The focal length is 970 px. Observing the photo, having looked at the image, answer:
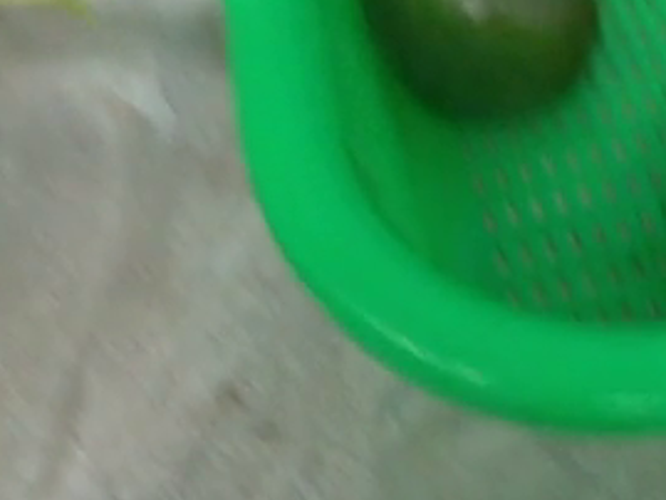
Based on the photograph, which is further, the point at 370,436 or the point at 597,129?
the point at 597,129

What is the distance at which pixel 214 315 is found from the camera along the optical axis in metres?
0.26

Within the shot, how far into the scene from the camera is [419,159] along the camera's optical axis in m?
0.26

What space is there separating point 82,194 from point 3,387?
0.187ft

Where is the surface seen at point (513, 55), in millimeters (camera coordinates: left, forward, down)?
(-44, 229, -47)

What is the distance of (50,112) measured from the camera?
11.50 inches

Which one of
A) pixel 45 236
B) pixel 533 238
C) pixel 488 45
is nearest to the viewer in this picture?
pixel 488 45

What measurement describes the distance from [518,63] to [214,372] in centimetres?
10.7

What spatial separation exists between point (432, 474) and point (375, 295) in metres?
0.09

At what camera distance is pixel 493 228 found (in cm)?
25.4

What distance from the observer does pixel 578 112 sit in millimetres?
265

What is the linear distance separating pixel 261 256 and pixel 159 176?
0.04 metres

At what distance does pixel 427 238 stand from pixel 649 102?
7.6cm

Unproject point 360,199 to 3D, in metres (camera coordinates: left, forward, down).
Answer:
(-0.005, 0.159, -0.008)

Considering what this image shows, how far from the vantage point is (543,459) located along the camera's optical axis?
0.23 m

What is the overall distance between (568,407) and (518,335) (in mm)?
13

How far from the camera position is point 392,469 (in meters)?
0.23

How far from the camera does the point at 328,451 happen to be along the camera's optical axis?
9.26 inches

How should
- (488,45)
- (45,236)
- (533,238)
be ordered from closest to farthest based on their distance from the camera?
(488,45)
(533,238)
(45,236)

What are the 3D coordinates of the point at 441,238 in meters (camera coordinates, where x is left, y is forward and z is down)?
(-0.029, 0.253, -0.003)

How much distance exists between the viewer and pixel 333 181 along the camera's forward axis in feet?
0.52

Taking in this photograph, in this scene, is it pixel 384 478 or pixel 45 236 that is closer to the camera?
pixel 384 478

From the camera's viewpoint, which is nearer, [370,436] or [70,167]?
[370,436]
